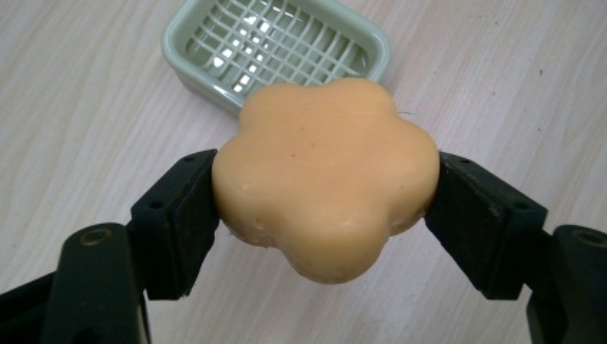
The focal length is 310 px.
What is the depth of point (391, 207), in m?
0.078
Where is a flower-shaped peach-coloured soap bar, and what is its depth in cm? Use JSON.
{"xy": [325, 168], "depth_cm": 7.9}
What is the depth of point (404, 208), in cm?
8.1
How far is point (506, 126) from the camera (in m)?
0.205
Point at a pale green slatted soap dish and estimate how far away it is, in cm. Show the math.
Location: (244, 45)
Edges: (166, 57), (388, 57)
Span in the image = 388 − 166 = 222 px
True span ≈ 12.9 cm
Distance = focal length × true span / span in the image = 310 × 12.9 / 222 = 18.0 cm
